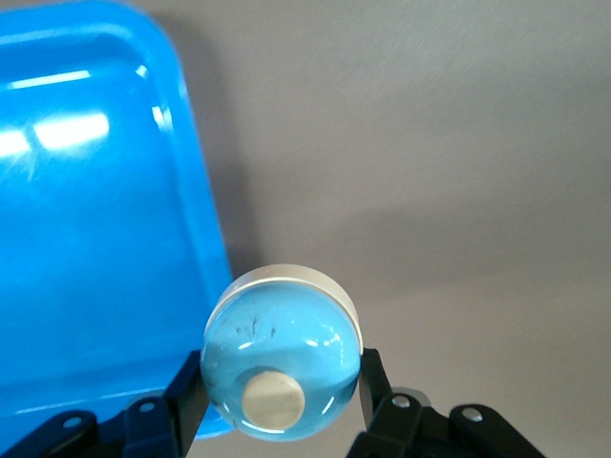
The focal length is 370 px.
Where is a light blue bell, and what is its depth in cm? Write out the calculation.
Pixel: (280, 355)
Edges: (267, 439), (296, 265)
Apparent size = √((296 - 267)² + (439 - 265)²) = 176 px
Actual size ≈ 6.2 cm
Depth = focal length × actual size / apparent size = 370 × 6.2 / 176 = 13.0 cm
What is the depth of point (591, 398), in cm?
29.3
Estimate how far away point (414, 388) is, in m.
0.281
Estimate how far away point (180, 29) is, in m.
0.204
